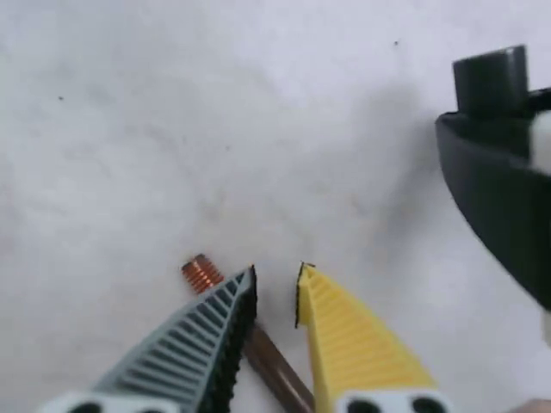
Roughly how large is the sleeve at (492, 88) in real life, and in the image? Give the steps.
Actual span ~ 1.8 cm
Edge pixels: (488, 53), (496, 116)
Span in the image = sqrt((496 - 488)**2 + (116 - 53)**2) = 64 px
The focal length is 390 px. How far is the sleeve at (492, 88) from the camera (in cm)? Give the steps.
Depth = focal length * actual span / span in the image = 390 * 1.8 / 64 = 11.0 cm
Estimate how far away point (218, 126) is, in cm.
14.4
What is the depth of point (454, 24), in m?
0.149
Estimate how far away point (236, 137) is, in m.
0.144
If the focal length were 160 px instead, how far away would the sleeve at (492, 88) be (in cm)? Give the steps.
Depth = focal length * actual span / span in the image = 160 * 1.8 / 64 = 4.5 cm
